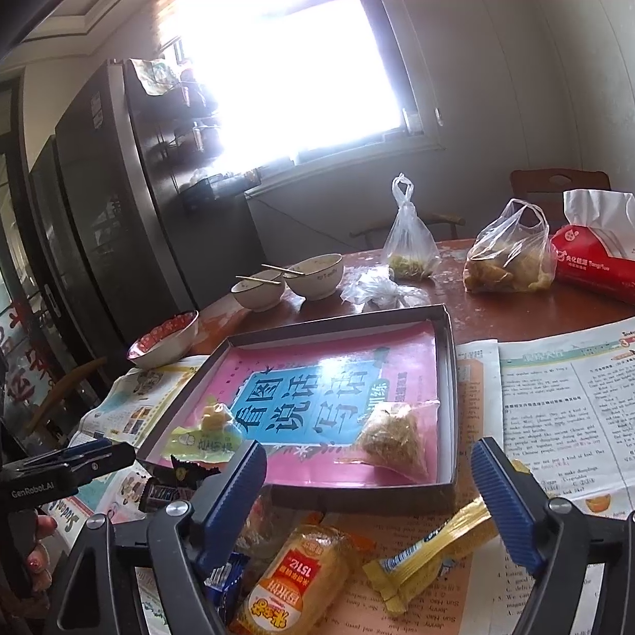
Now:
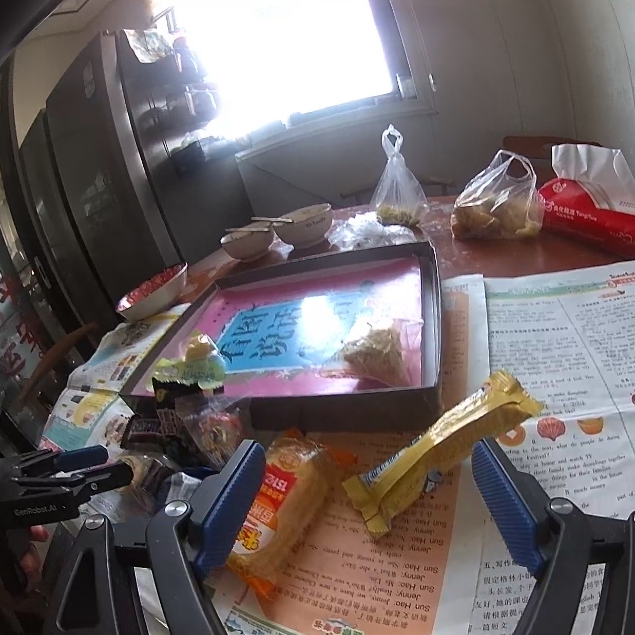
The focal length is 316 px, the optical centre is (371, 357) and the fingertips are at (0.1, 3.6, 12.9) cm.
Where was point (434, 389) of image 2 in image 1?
[450, 484]
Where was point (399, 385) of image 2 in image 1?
[416, 479]
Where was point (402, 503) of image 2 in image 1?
[419, 588]
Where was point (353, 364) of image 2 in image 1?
[372, 454]
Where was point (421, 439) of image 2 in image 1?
[437, 534]
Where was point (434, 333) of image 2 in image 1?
[450, 413]
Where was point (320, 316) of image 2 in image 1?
[335, 387]
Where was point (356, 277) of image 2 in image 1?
[370, 342]
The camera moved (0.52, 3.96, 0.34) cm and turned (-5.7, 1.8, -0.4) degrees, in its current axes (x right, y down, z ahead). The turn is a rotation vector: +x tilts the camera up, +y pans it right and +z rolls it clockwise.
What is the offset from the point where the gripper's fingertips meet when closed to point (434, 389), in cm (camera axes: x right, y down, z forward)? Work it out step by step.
Same point in image 1: (450, 484)
Lens distortion: too large to triangulate
Depth ≈ 17.2 cm
Right of the camera = (x - centre x) * depth / focal length = (434 - 371) * 17.2 / 316 = 3.4 cm
Down from the camera = (y - centre y) * depth / focal length = (389 - 357) * 17.2 / 316 = 1.7 cm
From the fingertips = (right, down, depth) - fingertips = (3.4, 1.7, 17.2) - (0.1, 3.6, 12.9) = (3.3, -1.9, 4.3) cm
Is that point where the fingertips would close? no
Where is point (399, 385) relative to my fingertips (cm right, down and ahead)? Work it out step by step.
Same point in image 1: (416, 479)
Lens distortion: too large to triangulate
Depth ≈ 20.0 cm
Right of the camera = (x - centre x) * depth / focal length = (399 - 371) * 20.0 / 316 = 1.8 cm
Down from the camera = (y - centre y) * depth / focal length = (385 - 357) * 20.0 / 316 = 1.8 cm
From the fingertips = (right, down, depth) - fingertips = (1.8, 1.8, 20.0) - (0.1, 3.6, 12.9) = (1.7, -1.8, 7.1) cm
Is that point where the fingertips would close? no
